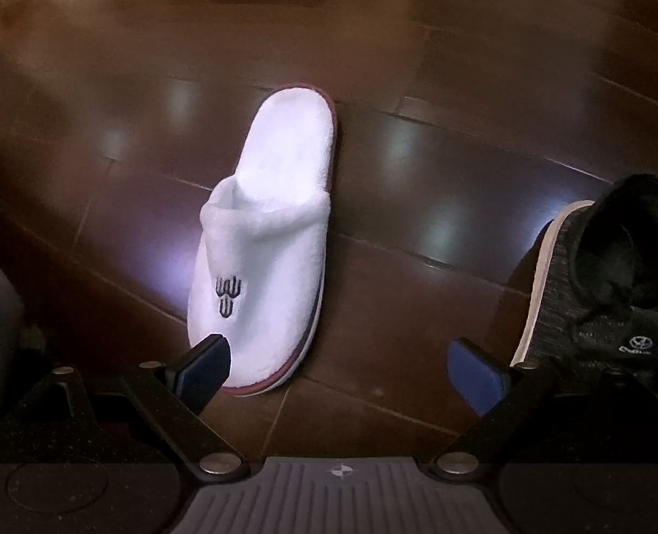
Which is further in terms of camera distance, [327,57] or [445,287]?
[327,57]

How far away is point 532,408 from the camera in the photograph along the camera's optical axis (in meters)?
0.074

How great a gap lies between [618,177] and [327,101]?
0.913 ft

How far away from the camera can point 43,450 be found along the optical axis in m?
0.055

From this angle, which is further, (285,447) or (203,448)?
(285,447)

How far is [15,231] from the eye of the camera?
44.2 cm

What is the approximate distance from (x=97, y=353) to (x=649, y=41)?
713 millimetres

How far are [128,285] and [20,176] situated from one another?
31.5 cm

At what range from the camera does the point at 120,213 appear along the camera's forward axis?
39.3 cm

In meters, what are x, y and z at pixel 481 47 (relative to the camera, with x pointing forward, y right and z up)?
(0.336, 0.152, 0.219)

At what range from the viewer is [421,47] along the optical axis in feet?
1.150

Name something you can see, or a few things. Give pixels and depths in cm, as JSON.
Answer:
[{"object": "white slipper", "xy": [268, 235], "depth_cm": 30.1}]

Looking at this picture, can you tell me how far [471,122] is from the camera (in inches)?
12.82

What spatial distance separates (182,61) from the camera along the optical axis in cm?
41.7

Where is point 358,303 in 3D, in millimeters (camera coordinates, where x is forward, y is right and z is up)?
(320, 23, -29)

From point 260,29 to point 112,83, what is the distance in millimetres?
219

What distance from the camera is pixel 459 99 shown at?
332 millimetres

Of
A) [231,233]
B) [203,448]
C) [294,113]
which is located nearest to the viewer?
[203,448]
